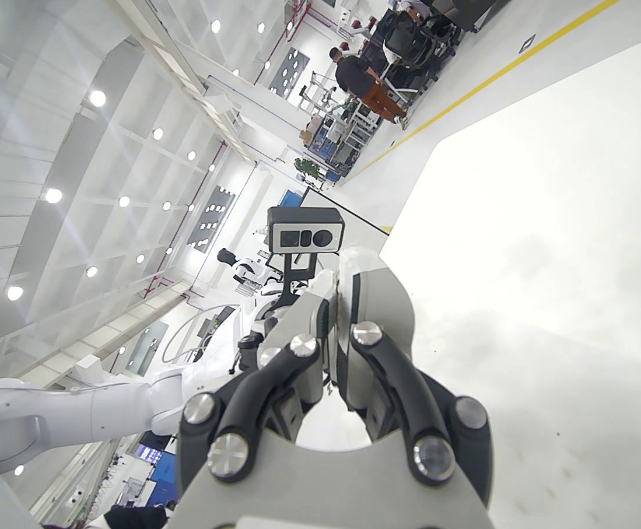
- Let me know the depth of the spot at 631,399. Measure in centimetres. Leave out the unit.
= 15.4
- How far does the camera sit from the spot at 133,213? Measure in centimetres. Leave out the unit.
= 502.0
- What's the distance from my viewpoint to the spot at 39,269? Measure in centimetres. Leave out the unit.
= 361.7
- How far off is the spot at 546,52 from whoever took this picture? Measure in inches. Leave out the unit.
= 67.7
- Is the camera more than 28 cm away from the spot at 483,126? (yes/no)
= yes
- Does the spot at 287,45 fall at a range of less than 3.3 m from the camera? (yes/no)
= no
